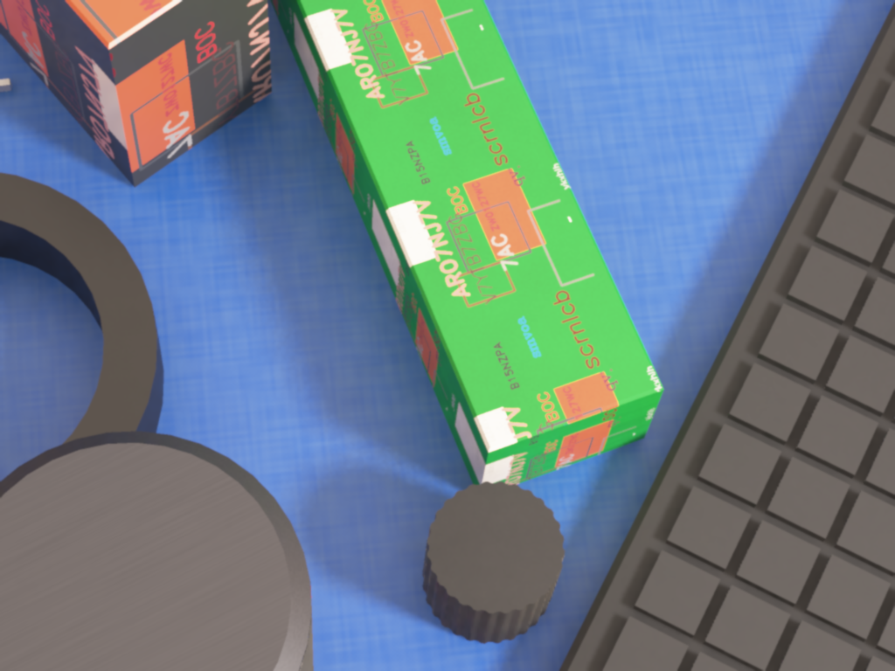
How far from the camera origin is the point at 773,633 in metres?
0.51

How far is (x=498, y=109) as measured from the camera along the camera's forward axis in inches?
21.37

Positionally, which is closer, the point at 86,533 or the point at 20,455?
the point at 86,533

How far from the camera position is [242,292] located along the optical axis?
0.56m

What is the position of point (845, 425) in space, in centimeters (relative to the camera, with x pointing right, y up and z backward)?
(10.2, -2.3, -53.5)

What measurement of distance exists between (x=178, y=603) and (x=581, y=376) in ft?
0.46

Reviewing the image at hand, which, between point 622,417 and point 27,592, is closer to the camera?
point 27,592

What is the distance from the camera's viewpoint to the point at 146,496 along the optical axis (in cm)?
42.1

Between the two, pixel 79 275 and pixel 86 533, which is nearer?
pixel 86 533

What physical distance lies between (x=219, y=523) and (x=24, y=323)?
0.505 feet

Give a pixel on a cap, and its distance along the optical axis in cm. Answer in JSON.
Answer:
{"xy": [492, 562], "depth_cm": 50.4}

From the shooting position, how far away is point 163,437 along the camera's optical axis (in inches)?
16.88

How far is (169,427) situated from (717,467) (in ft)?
0.46

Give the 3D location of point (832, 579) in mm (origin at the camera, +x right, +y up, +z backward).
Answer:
(95, -60, -519)

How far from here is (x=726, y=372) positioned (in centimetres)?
54.2

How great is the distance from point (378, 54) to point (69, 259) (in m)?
0.10

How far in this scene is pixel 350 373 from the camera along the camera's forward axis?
1.810 ft

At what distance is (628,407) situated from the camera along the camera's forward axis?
518 millimetres
